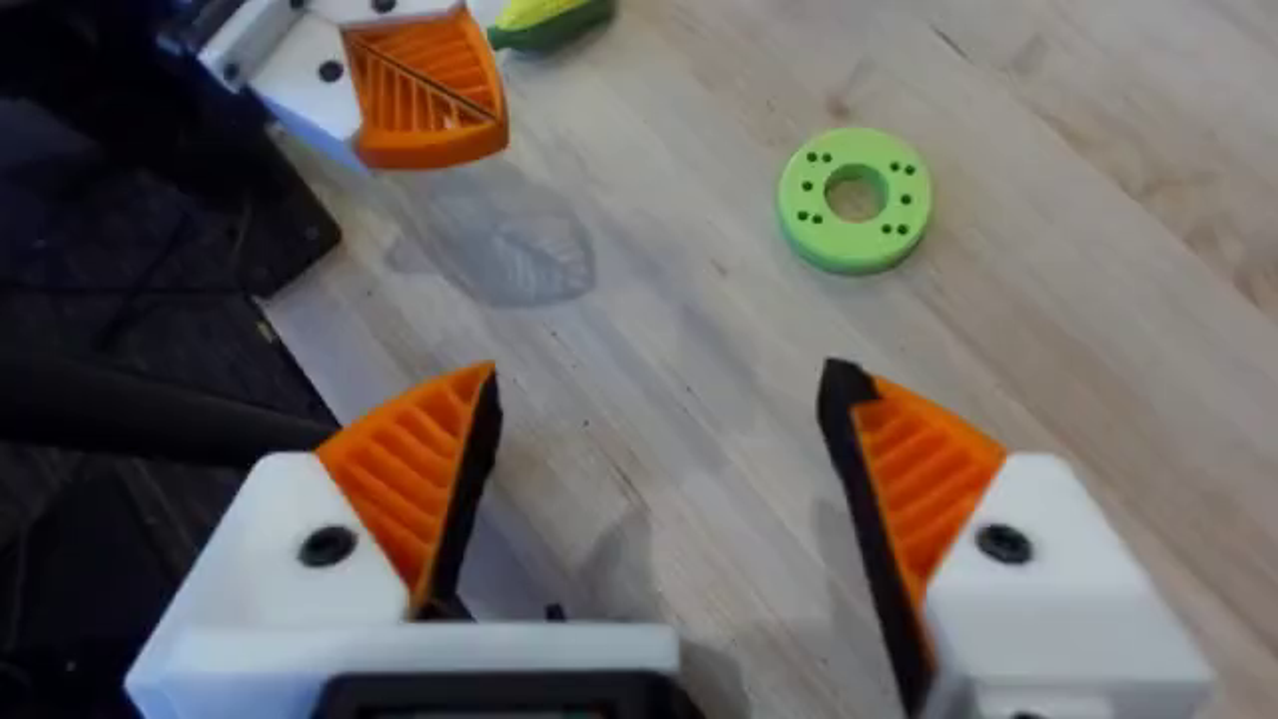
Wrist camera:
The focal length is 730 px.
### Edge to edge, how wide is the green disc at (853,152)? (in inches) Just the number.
3.5

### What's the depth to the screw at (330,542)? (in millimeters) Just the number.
169

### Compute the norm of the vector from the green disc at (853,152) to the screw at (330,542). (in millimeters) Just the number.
368

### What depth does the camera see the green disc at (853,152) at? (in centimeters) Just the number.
43.6

